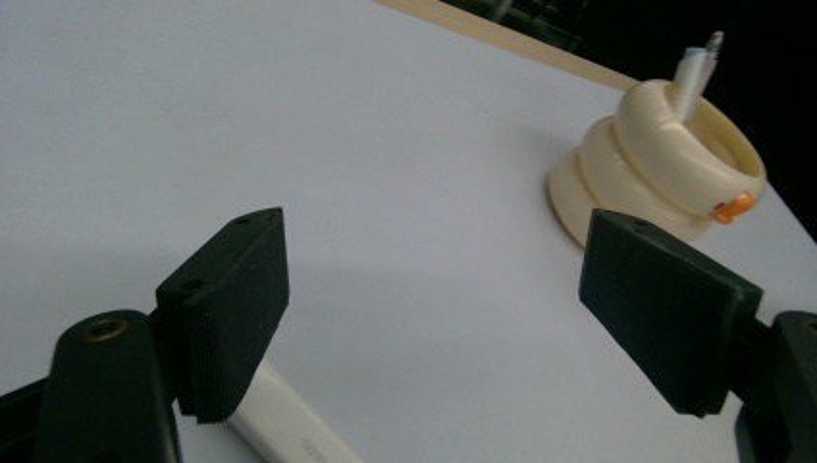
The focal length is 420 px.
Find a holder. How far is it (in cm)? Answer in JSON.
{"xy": [665, 168], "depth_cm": 23.9}
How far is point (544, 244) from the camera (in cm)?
27.9
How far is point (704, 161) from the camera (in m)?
0.228
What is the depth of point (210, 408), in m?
0.071
